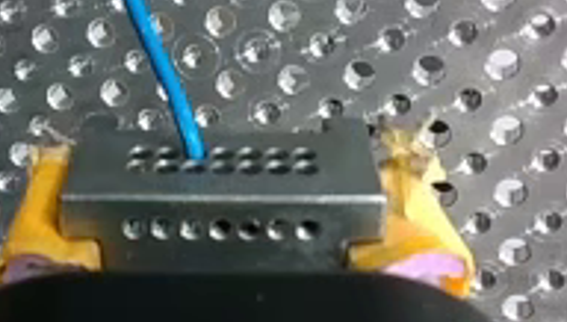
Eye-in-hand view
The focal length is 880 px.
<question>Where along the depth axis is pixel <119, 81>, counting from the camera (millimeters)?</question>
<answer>283 mm</answer>
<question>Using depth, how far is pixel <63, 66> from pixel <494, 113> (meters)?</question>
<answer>0.136 m</answer>
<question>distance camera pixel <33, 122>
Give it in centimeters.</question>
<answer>29.6 cm</answer>
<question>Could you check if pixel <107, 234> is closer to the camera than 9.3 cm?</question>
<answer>no</answer>
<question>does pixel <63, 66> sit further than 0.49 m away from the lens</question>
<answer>no</answer>
